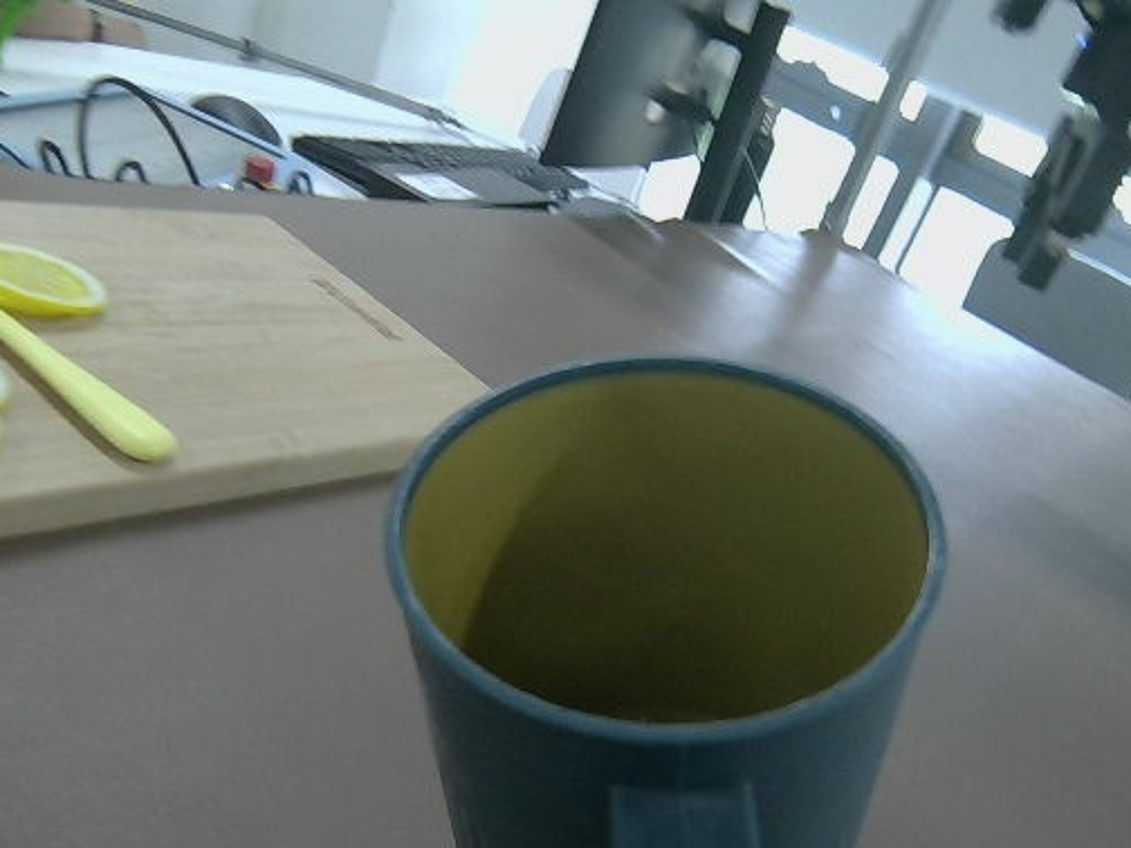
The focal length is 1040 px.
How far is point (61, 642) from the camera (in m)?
0.311
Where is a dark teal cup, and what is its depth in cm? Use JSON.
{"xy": [645, 804], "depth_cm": 12.3}
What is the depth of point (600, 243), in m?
0.951
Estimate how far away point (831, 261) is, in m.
1.305
